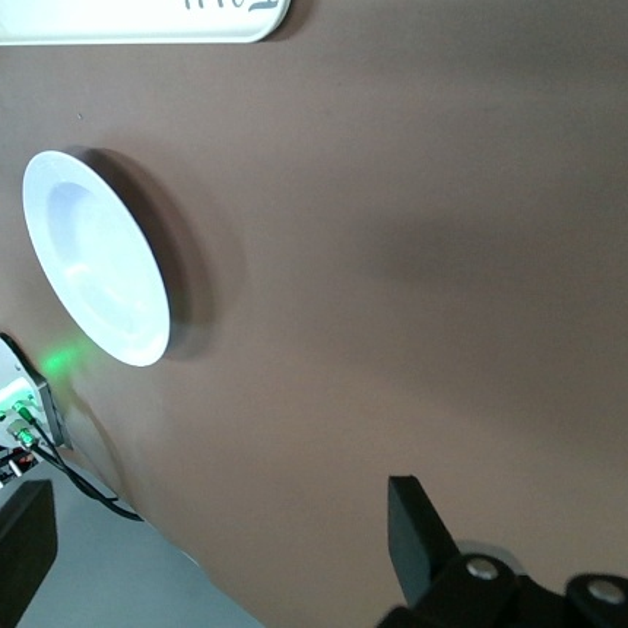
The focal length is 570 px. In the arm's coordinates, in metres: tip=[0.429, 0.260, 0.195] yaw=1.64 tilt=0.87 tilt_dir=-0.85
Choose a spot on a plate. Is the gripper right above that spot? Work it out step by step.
Plate: at (92, 249)
Where the gripper would land: (499, 236)
Gap right in the picture ~ -0.378 m
Gap up in the picture ~ -0.153 m
Picture right, in the arm's axes = (cos(yaw), sin(yaw)) = (cos(1.64), sin(1.64)) = (-0.069, 0.998)
Picture up, in the arm's axes = (-sin(yaw), cos(yaw)) = (-0.998, -0.069)
Move = gap right * picture right + gap up * picture up = -0.378 * (-0.069, 0.998) + (-0.153) * (-0.998, -0.069) = (0.179, -0.367) m
Goal = tip + move = (0.429, 0.260) + (0.179, -0.367) = (0.608, -0.107) m
Length of the move = sqrt(0.179**2 + (-0.367)**2) = 0.408 m
Lined up (within 0.02 m)? 0.408 >= 0.02, so no
